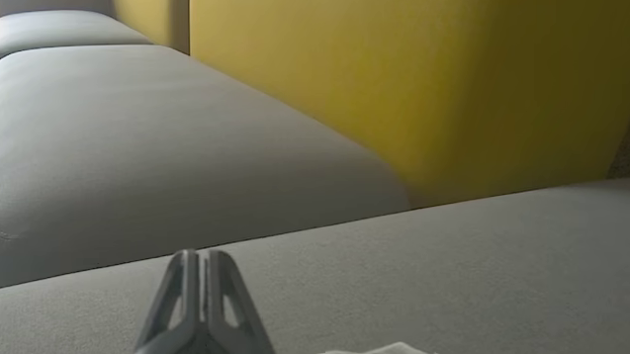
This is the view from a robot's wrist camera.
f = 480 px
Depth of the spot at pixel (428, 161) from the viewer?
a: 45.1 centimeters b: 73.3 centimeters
b
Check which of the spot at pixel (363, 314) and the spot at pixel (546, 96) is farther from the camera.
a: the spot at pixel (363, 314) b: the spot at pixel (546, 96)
b
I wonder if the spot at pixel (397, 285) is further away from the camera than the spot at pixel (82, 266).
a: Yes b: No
b
